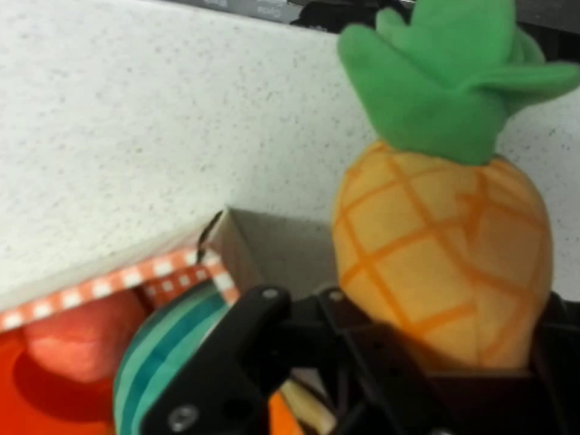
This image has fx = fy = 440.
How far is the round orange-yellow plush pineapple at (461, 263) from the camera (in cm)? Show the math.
Actual size ≈ 5.8 cm
Opposite edges: (335, 246), (550, 275)
Size in pixels = √((550 − 335)² + (275 − 246)²) = 217 px
Distance = focal length × actual size ÷ size in pixels = 440 × 5.8 ÷ 217 = 11.8 cm
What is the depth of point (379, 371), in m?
0.088
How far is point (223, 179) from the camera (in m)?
0.230
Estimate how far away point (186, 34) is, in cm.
20.1
